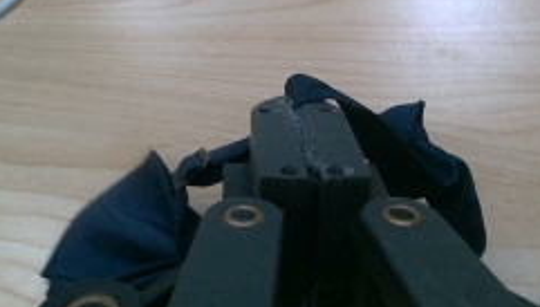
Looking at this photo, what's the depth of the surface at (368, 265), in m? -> 0.07 m
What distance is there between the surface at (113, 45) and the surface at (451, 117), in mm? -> 154 mm
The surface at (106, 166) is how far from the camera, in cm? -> 18 cm
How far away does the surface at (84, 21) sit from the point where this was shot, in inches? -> 10 in
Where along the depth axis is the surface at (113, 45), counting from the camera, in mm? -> 227 mm
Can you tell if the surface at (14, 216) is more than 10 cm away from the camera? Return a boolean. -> true
